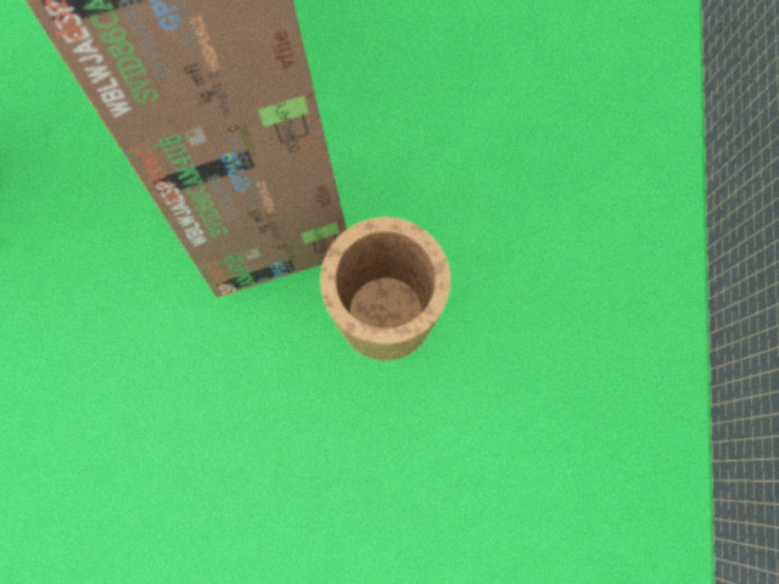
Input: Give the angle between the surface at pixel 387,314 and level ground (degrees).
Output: 0°
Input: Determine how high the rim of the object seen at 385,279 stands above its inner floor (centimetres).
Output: 6 cm
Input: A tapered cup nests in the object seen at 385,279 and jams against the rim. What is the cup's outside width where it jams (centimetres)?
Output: 3 cm
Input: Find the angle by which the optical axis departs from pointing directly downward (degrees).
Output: 13°
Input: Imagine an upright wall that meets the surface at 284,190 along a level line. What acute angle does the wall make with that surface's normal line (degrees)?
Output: 78°
